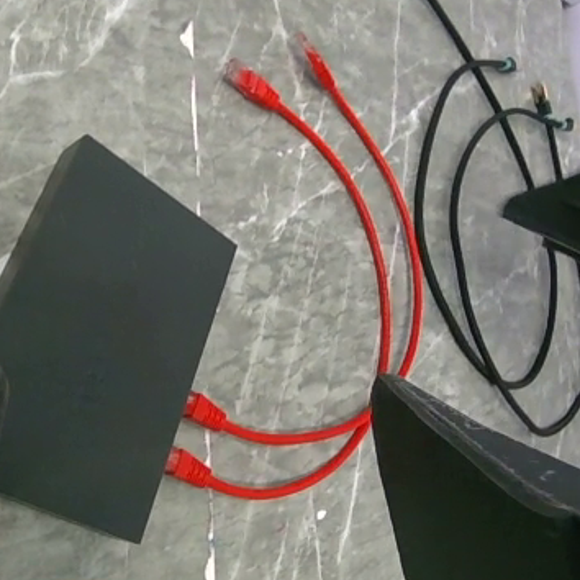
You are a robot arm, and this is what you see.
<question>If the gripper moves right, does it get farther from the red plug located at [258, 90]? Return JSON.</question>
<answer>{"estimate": false}</answer>
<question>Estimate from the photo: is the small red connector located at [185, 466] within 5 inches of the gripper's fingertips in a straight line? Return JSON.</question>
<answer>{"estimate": false}</answer>
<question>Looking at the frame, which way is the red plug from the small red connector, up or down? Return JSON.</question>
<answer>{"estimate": "up"}</answer>
